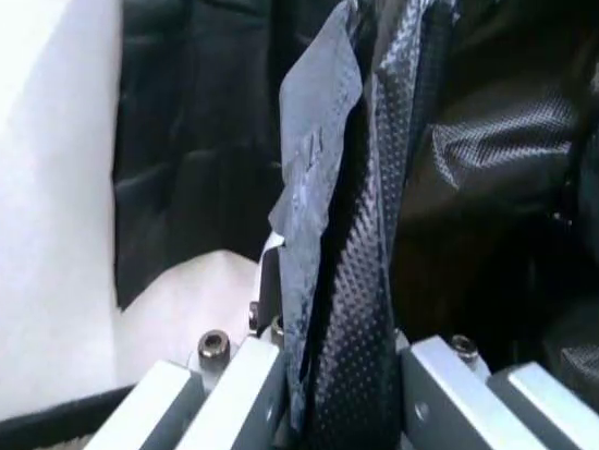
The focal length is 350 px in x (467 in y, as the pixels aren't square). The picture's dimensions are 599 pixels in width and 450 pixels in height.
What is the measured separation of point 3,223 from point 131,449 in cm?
37.9

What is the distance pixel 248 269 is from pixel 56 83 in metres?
0.305

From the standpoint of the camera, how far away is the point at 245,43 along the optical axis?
392mm

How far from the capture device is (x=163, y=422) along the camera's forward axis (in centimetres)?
6.8

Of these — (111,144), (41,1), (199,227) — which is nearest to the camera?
(41,1)

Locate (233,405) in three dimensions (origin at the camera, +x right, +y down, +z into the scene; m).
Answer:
(-0.013, 0.028, 0.070)

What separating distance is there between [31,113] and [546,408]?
15.71 inches

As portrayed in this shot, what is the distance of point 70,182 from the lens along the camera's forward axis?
35.4cm

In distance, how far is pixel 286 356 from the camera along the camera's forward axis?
90 millimetres

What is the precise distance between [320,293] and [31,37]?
34.4 cm

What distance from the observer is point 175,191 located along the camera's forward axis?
393 mm

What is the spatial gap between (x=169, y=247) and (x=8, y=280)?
16.5 cm

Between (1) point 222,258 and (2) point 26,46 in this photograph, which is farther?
(1) point 222,258

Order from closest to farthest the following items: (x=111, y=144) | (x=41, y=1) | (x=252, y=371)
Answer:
(x=252, y=371) → (x=41, y=1) → (x=111, y=144)

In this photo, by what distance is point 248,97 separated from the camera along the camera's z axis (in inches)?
16.34

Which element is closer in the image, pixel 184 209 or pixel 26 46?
pixel 26 46

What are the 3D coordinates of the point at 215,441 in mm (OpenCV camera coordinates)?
(-15, 30, 63)

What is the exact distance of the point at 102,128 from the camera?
355 mm

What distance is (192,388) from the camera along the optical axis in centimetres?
7.8

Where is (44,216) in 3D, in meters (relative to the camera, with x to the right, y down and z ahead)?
(-0.265, -0.007, 0.351)

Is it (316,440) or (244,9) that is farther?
(244,9)

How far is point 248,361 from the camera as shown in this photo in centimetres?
8.2
